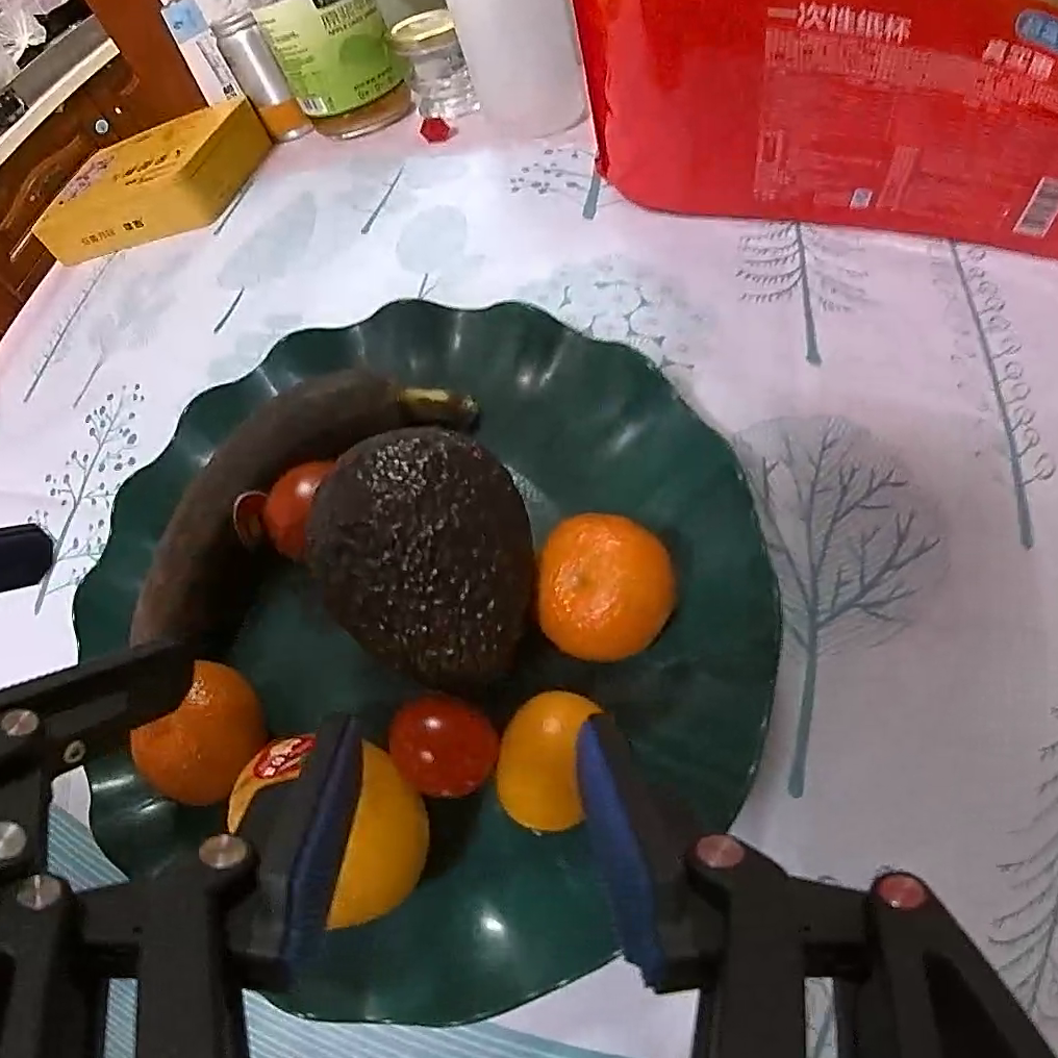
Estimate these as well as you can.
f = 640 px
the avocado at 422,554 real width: 2.4 inches
